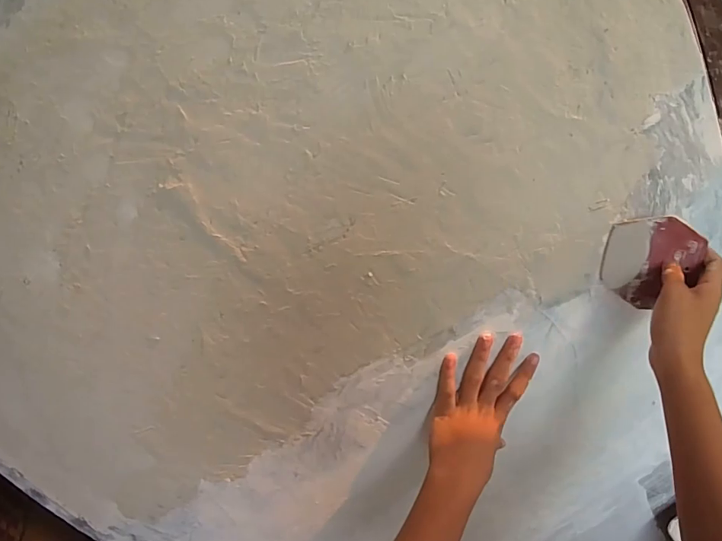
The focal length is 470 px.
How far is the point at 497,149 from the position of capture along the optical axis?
1.151ft

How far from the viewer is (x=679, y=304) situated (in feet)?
1.048

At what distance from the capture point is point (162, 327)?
0.383m

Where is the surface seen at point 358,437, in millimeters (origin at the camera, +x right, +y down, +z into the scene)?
(-7, 173, 471)

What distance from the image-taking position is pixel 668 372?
0.321 meters

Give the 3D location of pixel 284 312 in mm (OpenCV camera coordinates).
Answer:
(-66, 34, 393)

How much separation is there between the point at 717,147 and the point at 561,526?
62.1 centimetres

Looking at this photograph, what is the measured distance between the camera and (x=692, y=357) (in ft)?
1.021

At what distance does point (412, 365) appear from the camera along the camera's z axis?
1.432 ft

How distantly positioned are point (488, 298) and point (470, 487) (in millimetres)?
176

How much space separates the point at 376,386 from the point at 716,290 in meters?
0.336

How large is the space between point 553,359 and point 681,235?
187 millimetres

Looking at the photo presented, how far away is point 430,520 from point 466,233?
244 mm

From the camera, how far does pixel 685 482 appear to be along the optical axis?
0.285 metres

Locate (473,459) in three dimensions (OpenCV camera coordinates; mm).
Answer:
(100, 175, 399)

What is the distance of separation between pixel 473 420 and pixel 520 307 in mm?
121

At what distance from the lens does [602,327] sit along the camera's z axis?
0.448 metres

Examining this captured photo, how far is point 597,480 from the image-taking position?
1.930 ft
